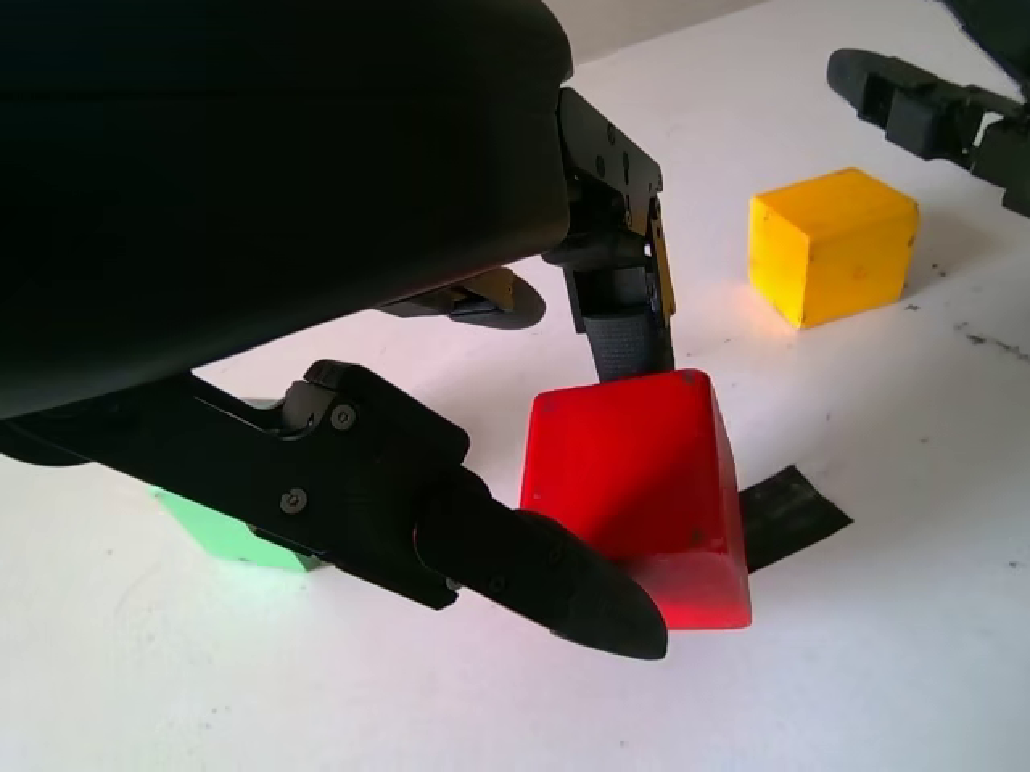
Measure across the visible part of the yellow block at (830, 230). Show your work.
Real size ≈ 5.9 cm
Edges: (815, 178), (854, 313)
Apparent size = sqrt((854 - 815)^2 + (313 - 178)^2) = 141 px
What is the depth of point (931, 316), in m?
0.257
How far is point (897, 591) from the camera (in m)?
0.183
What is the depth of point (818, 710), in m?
0.166
